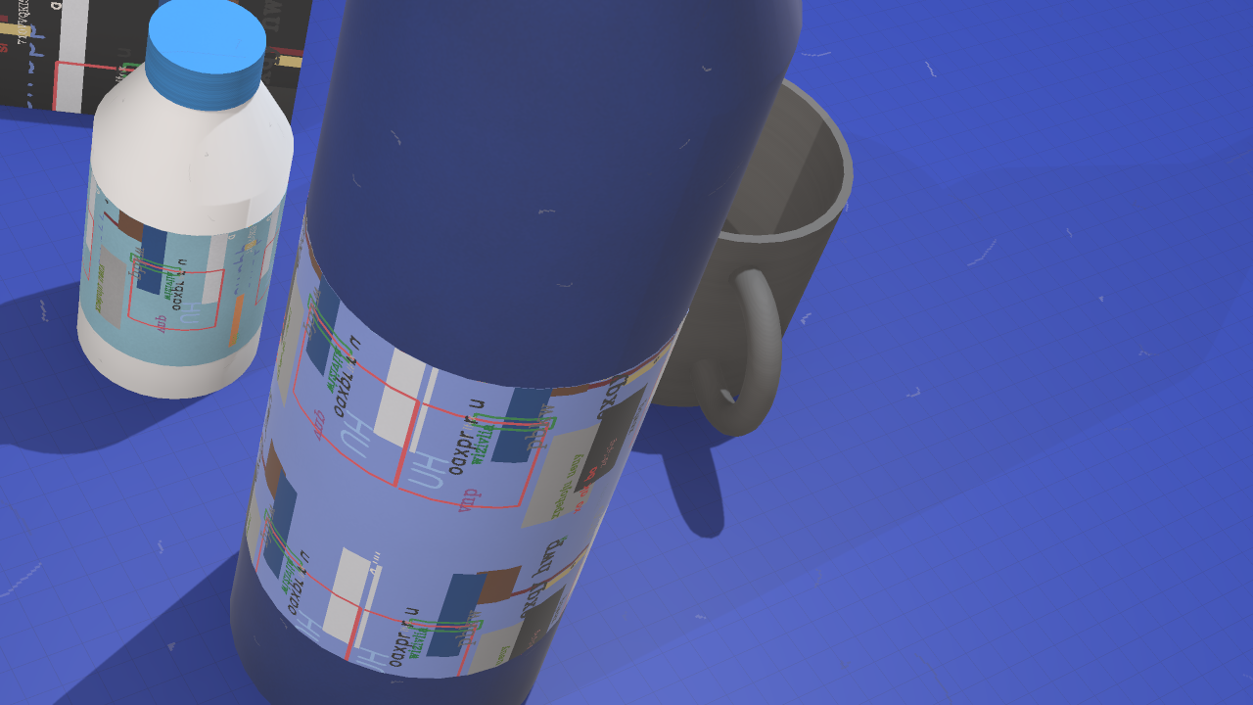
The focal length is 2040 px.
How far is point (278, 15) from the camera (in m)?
0.637
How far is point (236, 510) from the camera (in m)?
0.575
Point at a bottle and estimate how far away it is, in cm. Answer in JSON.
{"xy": [184, 207], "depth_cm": 53.6}
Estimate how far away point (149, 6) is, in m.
0.629
